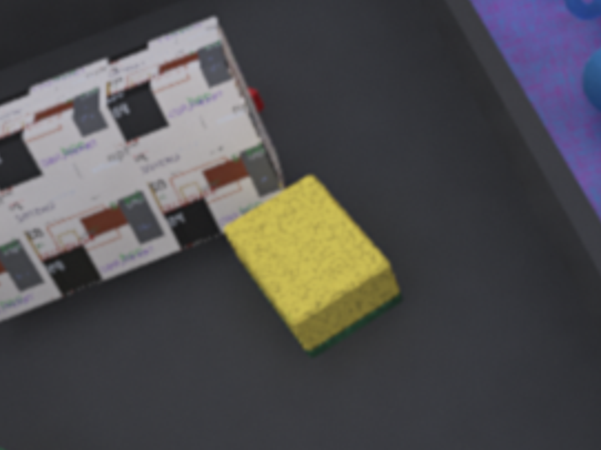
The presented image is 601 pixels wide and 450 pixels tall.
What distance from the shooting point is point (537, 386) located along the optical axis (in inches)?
21.83

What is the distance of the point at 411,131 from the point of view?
69.9 centimetres

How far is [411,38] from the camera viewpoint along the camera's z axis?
0.76 metres

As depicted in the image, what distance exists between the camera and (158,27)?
84.9 centimetres

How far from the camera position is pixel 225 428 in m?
0.60

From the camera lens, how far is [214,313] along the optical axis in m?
0.65

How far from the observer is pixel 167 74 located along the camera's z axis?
0.63 m

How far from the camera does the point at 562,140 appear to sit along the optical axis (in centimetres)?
66.1

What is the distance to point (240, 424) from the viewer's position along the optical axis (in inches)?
23.46
